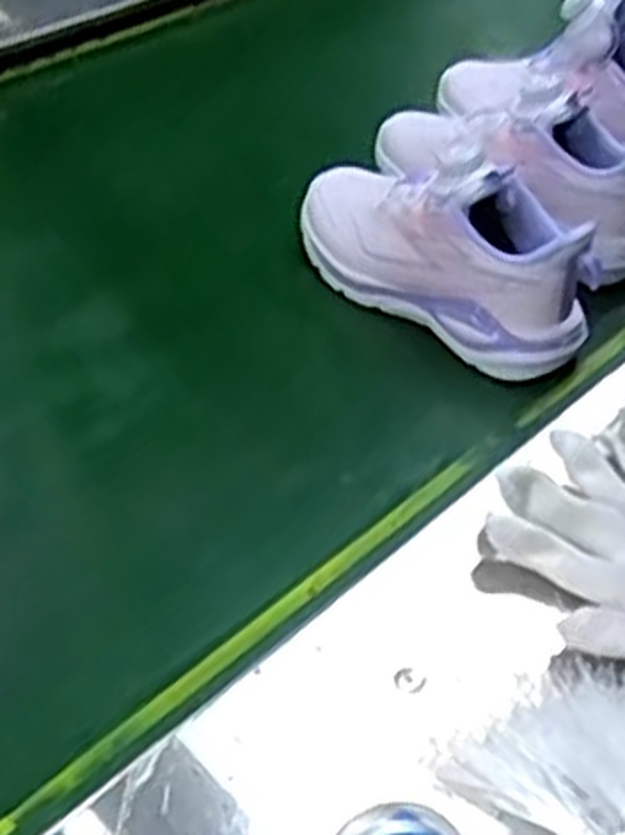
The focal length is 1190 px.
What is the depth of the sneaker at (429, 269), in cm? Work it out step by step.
Edges: (308, 185), (587, 337)
True size across the line of sight ≈ 20.3 cm
Size in the image = √((587 - 308)² + (337 - 185)²) = 318 px
Distance from the camera = focal length · true size / size in the image = 1190 · 20.3 / 318 = 76.0 cm
